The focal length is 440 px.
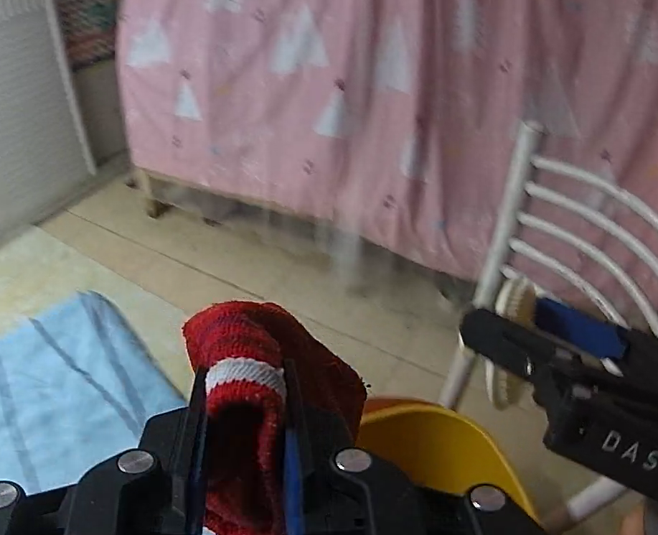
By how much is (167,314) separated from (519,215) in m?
1.216

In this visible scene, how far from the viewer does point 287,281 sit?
154.5cm

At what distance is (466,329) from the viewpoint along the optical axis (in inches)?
6.86

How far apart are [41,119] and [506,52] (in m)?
1.977

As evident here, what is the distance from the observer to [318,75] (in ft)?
3.991

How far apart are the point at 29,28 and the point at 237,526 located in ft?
7.309

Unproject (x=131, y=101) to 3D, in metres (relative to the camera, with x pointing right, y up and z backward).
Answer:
(-0.763, 0.672, -1.543)

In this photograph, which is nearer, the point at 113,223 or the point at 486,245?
the point at 486,245

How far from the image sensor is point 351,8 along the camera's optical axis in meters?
1.087

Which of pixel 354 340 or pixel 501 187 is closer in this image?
pixel 501 187

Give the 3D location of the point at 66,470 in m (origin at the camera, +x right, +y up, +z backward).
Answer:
(-0.160, -0.131, -0.221)

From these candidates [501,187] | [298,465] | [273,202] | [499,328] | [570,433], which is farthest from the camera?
[273,202]

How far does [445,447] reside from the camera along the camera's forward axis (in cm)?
40.9

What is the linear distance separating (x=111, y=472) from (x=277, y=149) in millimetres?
1379

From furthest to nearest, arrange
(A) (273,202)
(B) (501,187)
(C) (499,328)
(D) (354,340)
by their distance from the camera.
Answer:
(A) (273,202) > (D) (354,340) > (B) (501,187) > (C) (499,328)

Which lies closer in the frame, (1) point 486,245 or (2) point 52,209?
(1) point 486,245

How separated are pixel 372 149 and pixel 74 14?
1713mm

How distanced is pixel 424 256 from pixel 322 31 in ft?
2.345

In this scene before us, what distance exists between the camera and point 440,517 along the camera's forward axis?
7.0 cm

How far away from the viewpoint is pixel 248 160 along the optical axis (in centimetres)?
144.5

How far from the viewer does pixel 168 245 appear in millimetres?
1721

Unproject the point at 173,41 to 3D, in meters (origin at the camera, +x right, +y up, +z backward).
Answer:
(-0.522, 0.815, -1.355)

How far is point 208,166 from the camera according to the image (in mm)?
1529
